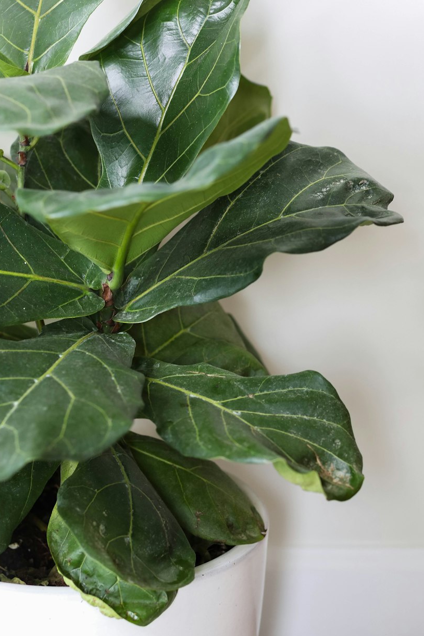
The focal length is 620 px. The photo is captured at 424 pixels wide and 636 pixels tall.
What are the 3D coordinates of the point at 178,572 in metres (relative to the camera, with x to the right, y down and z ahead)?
(-0.03, 0.25, 0.60)

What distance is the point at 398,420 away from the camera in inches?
42.0

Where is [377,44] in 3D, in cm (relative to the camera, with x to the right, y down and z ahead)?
(26, -42, 96)

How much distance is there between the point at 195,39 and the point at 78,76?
0.21 meters

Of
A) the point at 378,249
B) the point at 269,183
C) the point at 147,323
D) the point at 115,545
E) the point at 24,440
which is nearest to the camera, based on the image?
the point at 24,440

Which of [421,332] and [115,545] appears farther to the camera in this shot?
[421,332]

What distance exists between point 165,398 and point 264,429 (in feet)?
0.35

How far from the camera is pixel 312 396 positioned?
643 millimetres

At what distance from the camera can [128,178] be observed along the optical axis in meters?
0.69

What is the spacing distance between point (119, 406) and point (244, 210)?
0.95ft

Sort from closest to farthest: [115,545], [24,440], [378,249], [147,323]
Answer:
[24,440] < [115,545] < [147,323] < [378,249]

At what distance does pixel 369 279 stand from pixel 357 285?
0.07ft

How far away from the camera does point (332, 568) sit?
3.62 ft

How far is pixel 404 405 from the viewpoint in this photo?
41.8 inches

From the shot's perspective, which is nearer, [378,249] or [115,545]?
[115,545]

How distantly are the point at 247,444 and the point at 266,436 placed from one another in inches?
2.1

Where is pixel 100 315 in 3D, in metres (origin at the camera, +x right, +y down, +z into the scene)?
(-0.13, 0.00, 0.75)

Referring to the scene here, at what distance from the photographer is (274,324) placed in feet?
3.48

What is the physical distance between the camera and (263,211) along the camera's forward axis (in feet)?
2.22

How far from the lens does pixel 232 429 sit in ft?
1.84

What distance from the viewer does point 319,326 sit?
3.47 ft

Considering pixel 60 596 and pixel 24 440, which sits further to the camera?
pixel 60 596

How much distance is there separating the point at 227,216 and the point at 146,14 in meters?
0.24
